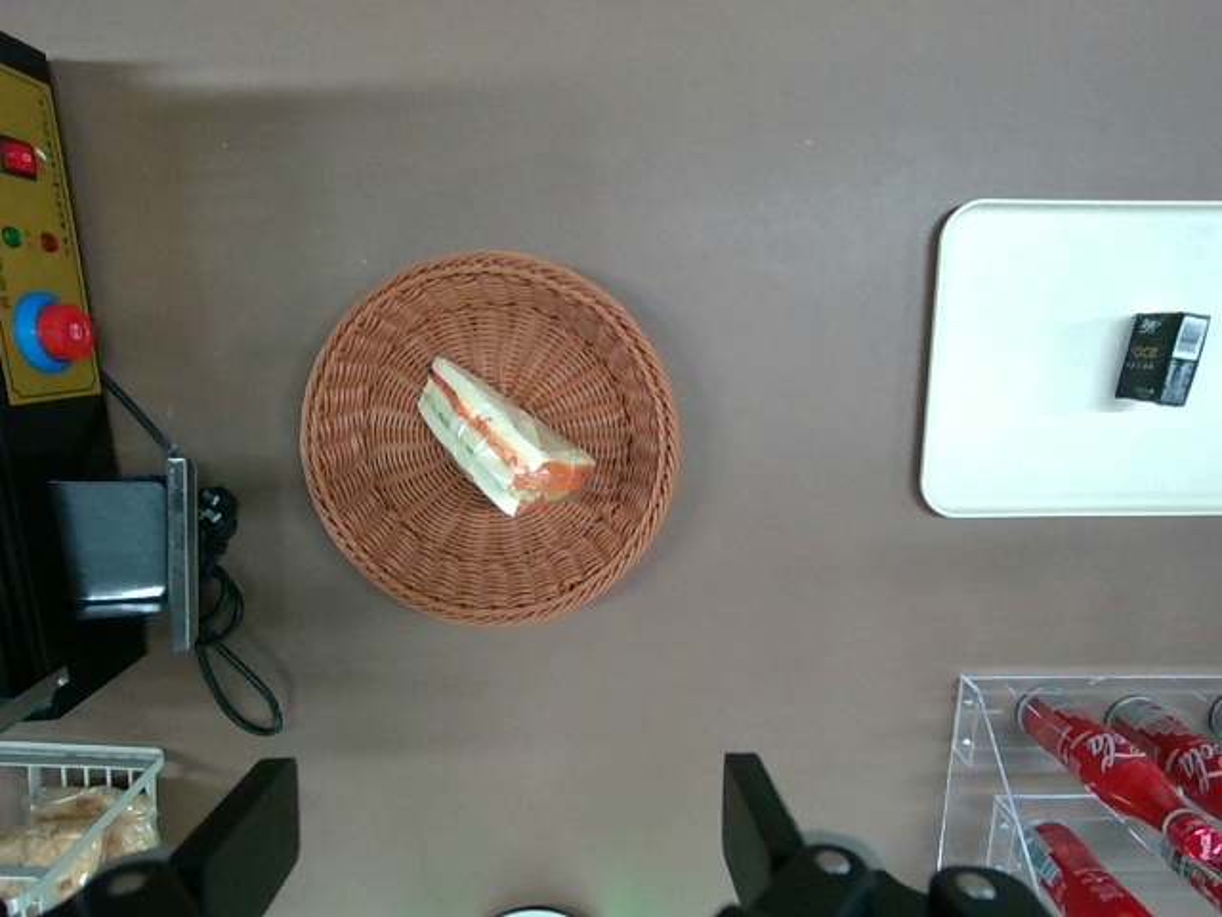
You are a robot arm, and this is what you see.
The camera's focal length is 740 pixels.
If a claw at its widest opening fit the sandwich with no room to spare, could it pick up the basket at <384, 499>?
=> no
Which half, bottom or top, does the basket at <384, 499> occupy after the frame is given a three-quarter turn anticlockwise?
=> top
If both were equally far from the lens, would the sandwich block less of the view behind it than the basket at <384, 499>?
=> yes
